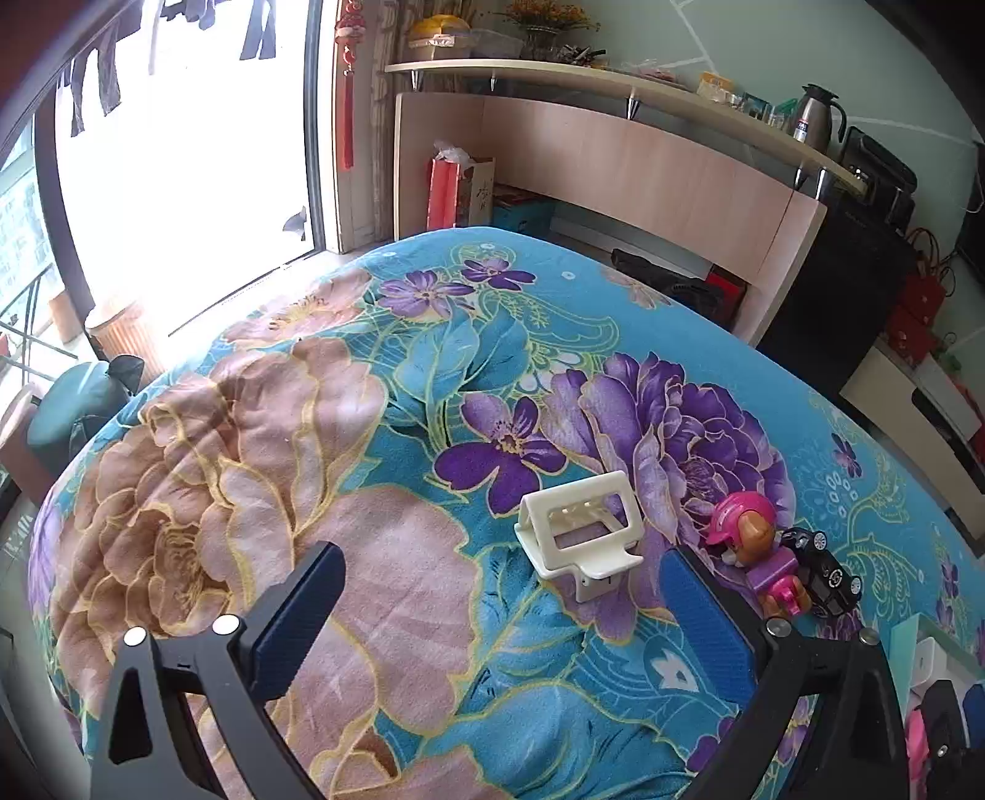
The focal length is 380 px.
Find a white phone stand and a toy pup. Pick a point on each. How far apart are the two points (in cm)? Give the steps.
White phone stand: at (552, 512), depth ≈ 15.3 cm
Toy pup: at (743, 520), depth ≈ 15.7 cm
Gap across the image ≈ 10.0 cm
Depth gap = 15.7 - 15.3 = 0.4 cm
Total distance = sqrt(gap across the image^2 + depth gap^2) = sqrt(10.0^2 + 0.4^2) = 10.0 cm
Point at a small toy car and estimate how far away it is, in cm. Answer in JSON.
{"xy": [808, 543], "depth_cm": 15.1}
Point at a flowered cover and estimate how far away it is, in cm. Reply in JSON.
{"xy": [388, 412], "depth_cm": 19.2}
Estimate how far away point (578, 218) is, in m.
1.406
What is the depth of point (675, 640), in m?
0.144
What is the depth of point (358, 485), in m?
0.173
